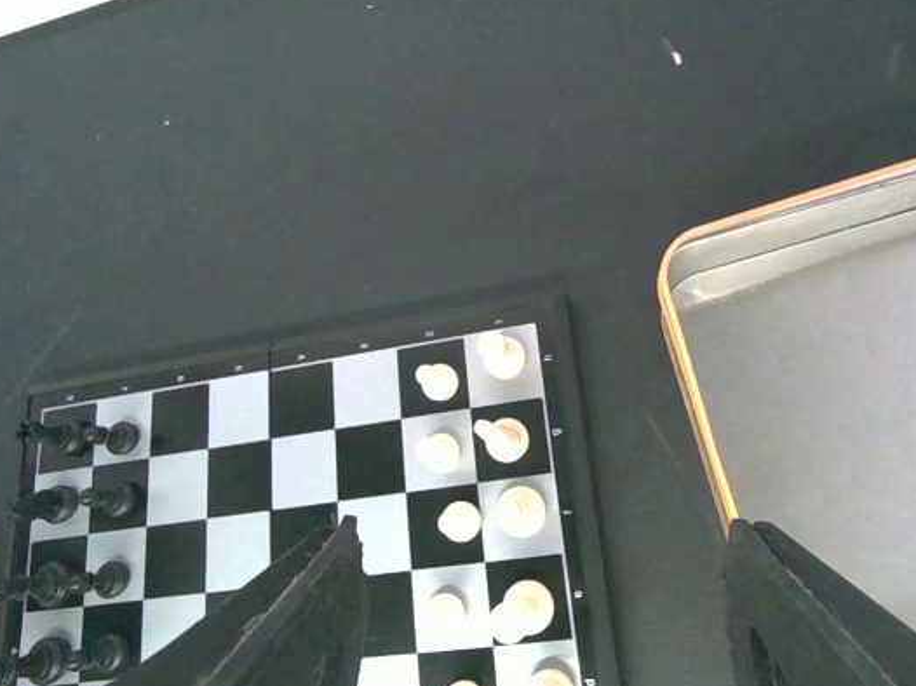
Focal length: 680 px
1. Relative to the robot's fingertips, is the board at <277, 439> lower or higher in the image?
Higher.
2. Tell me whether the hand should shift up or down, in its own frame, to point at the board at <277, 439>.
Down.
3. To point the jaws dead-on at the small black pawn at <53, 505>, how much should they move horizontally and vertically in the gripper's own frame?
Left: 8.8 inches; down: 5.5 inches.
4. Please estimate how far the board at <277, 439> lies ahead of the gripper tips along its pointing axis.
Around 7.1 inches.
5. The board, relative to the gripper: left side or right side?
Left.
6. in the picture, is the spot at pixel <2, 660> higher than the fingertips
No.
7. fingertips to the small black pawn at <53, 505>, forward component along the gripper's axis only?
Around 6.6 inches.
